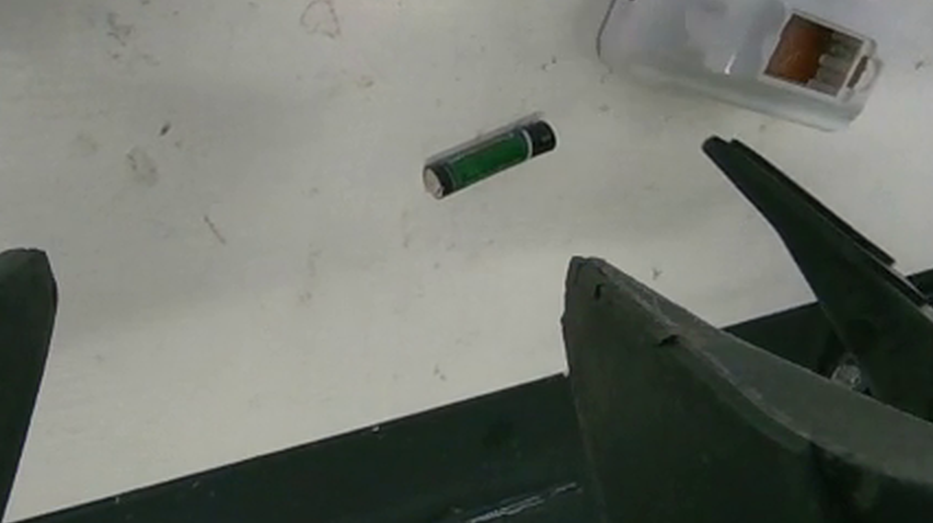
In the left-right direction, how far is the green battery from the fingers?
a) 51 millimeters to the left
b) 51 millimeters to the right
b
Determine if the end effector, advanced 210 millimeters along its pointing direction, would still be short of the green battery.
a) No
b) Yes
a
